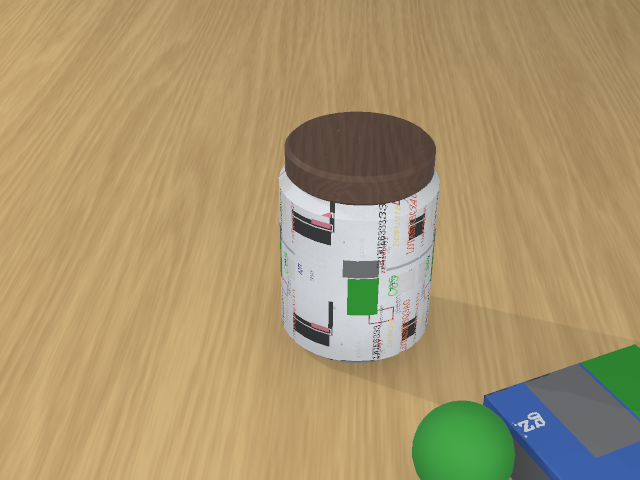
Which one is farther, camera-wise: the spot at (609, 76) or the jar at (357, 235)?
spot at (609, 76)
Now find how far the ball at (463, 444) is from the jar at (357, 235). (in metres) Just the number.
0.106
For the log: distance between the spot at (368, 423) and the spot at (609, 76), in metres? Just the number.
0.477
